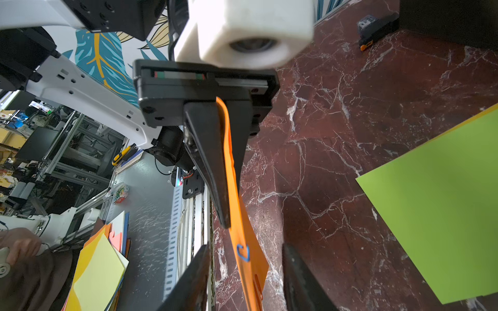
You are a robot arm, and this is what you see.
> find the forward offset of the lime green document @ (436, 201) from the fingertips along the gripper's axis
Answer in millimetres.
About 109 mm.
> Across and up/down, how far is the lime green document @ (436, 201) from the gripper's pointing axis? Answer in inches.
Right by 9.4 in; down by 2.4 in.
